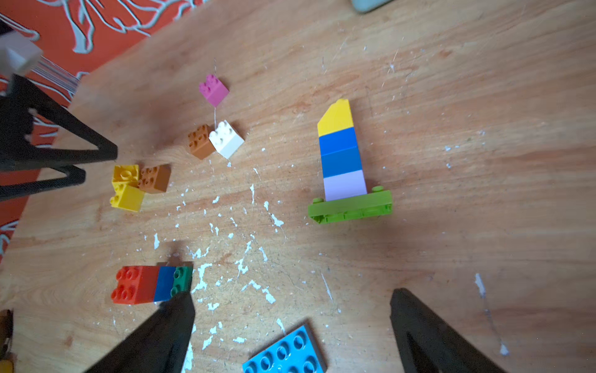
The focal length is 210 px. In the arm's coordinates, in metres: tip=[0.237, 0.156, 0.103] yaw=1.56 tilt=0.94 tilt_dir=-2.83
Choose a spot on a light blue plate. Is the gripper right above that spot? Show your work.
Light blue plate: pixel (286, 353)
Spot straight below the gripper: (337, 290)
Error right in the image ≈ -0.039 m
Error up in the image ≈ -0.041 m
Image right, in the arm's axes = (cos(yaw), sin(yaw)) = (cos(1.56), sin(1.56)) = (0.011, 1.000)
Image up, in the arm's axes = (-sin(yaw), cos(yaw)) = (-1.000, 0.011)
Move = error right × image right + error up × image up = -0.039 × (0.011, 1.000) + (-0.041) × (-1.000, 0.011) = (0.041, -0.039) m
Target = tip + move = (0.237, 0.156) + (0.041, -0.039) = (0.278, 0.117) m
Distance to move = √(0.041² + (-0.039)²) = 0.057 m
Lined up (within 0.02 m)? 0.057 ≥ 0.02, so no
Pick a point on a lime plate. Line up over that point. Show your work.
Lime plate: pixel (351, 207)
Spot straight below the gripper: (337, 290)
Error right in the image ≈ 0.022 m
Error up in the image ≈ 0.055 m
Image right, in the arm's axes = (cos(yaw), sin(yaw)) = (cos(1.56), sin(1.56)) = (0.011, 1.000)
Image up, in the arm's axes = (-sin(yaw), cos(yaw)) = (-1.000, 0.011)
Move = error right × image right + error up × image up = 0.022 × (0.011, 1.000) + 0.055 × (-1.000, 0.011) = (-0.055, 0.023) m
Target = tip + move = (0.237, 0.156) + (-0.055, 0.023) = (0.182, 0.179) m
Distance to move = √((-0.055)² + 0.023²) = 0.060 m
Lined up before the move (within 0.02 m)? 0.060 ≥ 0.02, so no
